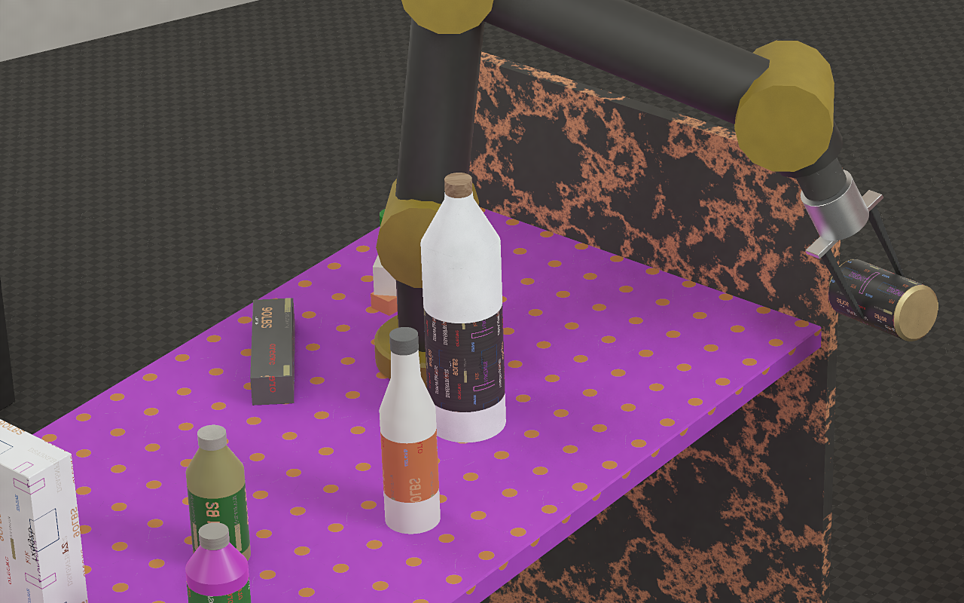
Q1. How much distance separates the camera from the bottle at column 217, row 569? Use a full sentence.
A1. The bottle at column 217, row 569 appears at a camera distance of 10.2ft.

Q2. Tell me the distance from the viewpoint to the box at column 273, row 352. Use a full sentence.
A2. The camera sees the box at column 273, row 352 at a depth of 11.8ft.

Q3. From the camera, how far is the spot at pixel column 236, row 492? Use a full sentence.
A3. The camera depth at the spot at pixel column 236, row 492 is 10.7ft.

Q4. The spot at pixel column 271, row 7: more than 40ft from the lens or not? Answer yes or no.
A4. no

